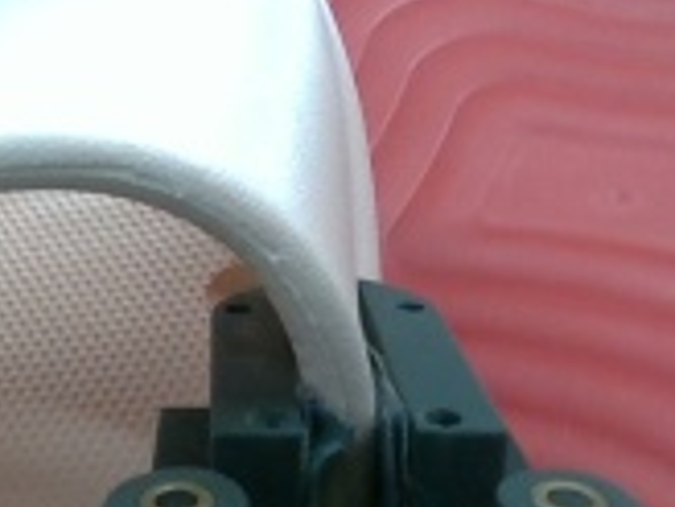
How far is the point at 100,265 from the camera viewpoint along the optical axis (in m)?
0.174

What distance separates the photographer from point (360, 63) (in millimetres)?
302

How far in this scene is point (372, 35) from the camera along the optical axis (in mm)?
309

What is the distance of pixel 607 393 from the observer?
207 mm

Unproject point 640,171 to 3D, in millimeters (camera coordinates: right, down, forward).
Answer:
(79, -21, 247)

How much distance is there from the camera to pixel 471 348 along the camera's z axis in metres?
0.222

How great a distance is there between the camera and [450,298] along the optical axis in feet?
0.764

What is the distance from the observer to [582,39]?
288 mm

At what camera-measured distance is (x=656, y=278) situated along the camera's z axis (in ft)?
0.734

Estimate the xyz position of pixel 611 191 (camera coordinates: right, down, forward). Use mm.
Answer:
(71, -16, 244)

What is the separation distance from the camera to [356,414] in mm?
86

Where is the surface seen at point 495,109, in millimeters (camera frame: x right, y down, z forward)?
(46, -42, 274)
